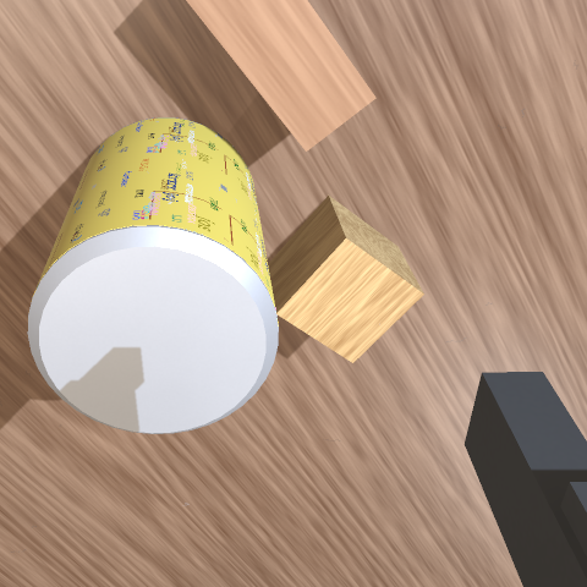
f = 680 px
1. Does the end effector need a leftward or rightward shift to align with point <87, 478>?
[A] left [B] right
[A] left
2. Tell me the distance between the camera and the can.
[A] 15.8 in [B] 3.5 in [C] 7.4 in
[C] 7.4 in
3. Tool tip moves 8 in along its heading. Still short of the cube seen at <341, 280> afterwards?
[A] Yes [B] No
[B] No
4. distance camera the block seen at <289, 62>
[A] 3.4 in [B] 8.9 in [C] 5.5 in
[B] 8.9 in
